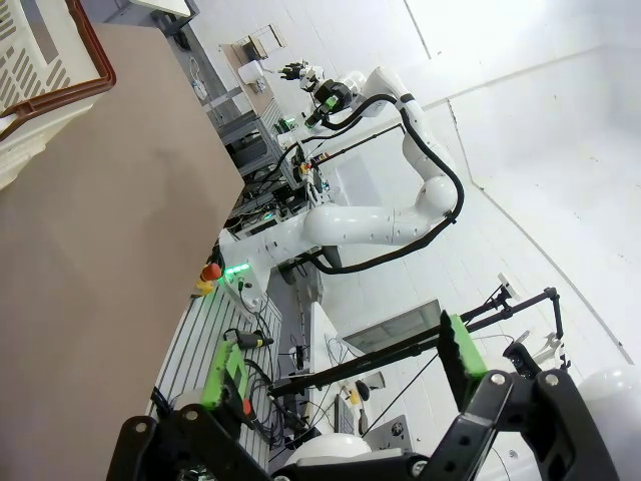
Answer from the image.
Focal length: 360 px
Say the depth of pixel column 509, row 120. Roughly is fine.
163 in, roughly.
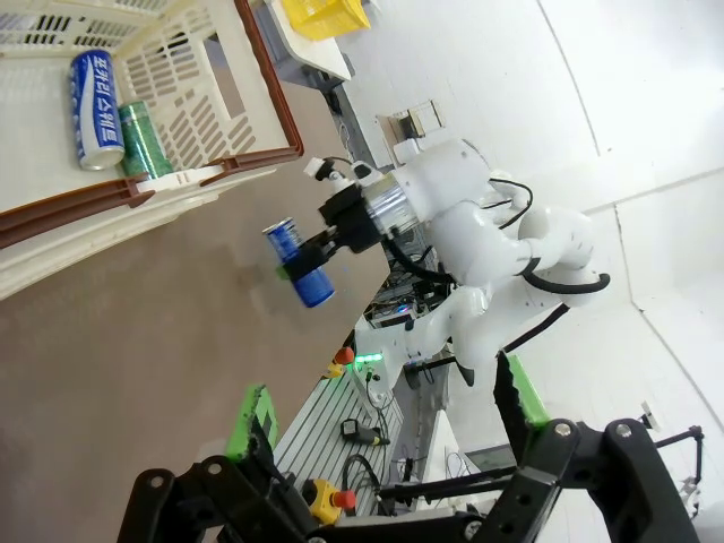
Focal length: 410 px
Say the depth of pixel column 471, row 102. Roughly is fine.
154 in, roughly.
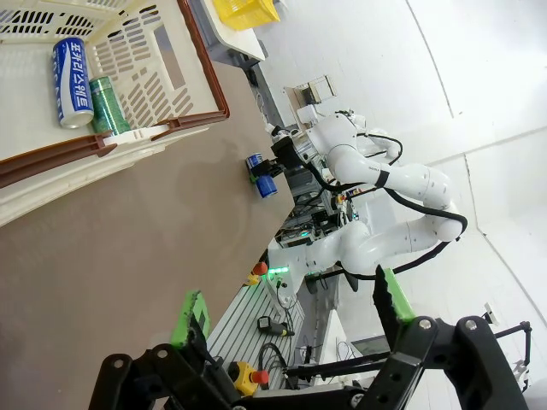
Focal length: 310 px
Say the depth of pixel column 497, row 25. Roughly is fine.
114 in, roughly.
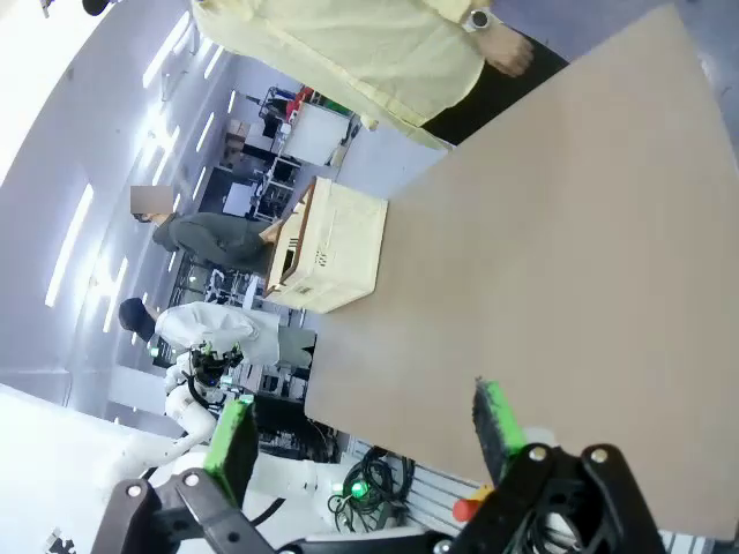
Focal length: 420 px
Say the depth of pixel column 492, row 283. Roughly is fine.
23 in, roughly.
